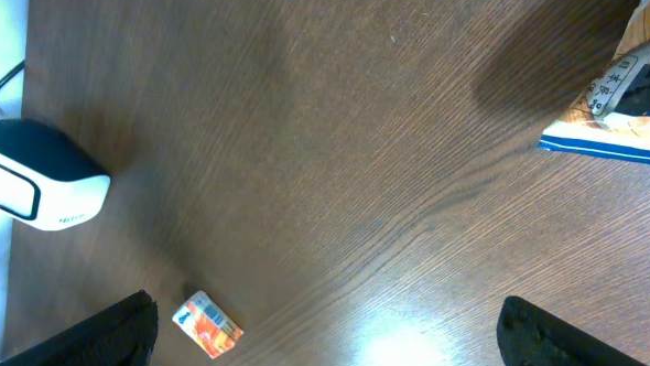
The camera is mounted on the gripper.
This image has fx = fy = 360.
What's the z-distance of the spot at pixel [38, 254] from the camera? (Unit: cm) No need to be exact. 57
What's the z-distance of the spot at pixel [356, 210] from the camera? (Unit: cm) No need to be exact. 30
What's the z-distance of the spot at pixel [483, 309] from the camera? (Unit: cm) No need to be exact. 29
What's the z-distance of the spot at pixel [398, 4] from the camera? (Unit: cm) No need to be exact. 22
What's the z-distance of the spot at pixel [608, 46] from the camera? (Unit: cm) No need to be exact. 19
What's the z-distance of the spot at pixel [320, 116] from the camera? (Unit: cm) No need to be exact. 28
